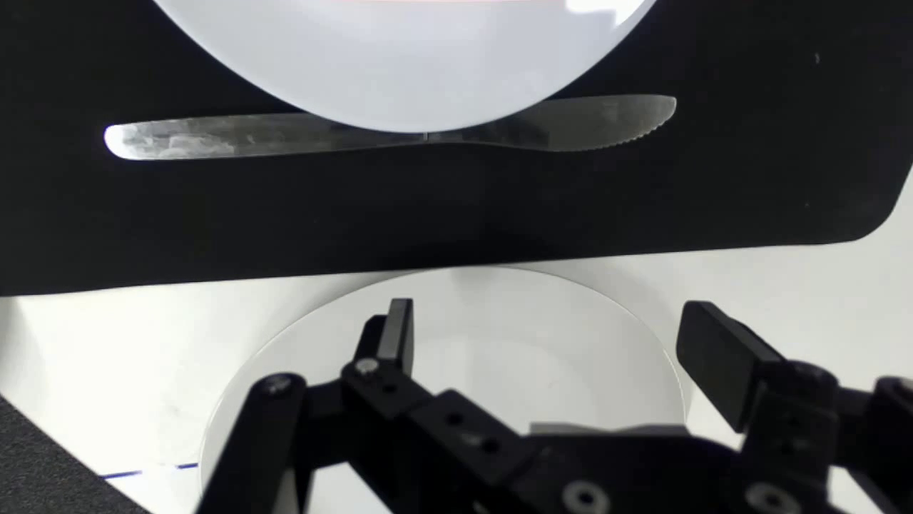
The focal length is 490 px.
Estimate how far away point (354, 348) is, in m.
0.215
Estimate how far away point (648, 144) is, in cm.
20.7
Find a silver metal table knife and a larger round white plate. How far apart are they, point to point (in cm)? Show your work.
Silver metal table knife: at (342, 137), depth ≈ 18.7 cm
Larger round white plate: at (499, 357), depth ≈ 23.8 cm
Difference across the image ≈ 11.5 cm
Depth difference = 23.8 - 18.7 = 5.1 cm
Straight-line distance = √(difference across the image² + depth difference²) = √(11.5² + 5.1²) = 12.6 cm
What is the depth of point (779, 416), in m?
0.091
